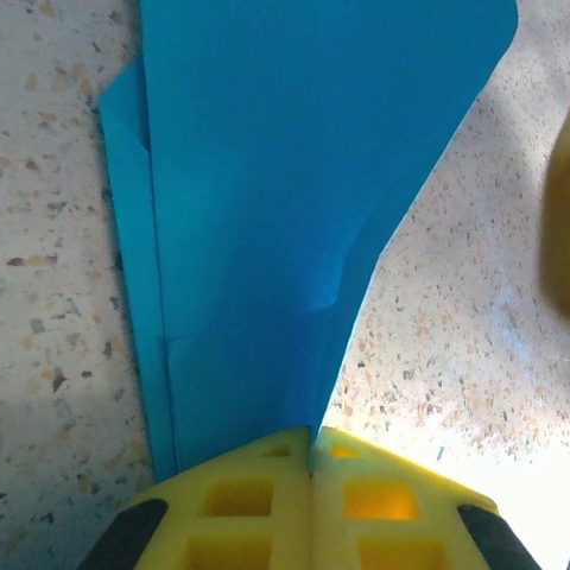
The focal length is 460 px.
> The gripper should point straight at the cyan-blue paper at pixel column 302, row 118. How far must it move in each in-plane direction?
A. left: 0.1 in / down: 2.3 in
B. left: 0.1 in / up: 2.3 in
B. left: 0.1 in / up: 2.3 in
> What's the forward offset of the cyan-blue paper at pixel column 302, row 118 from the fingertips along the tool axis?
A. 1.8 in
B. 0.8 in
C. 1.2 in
A. 1.8 in
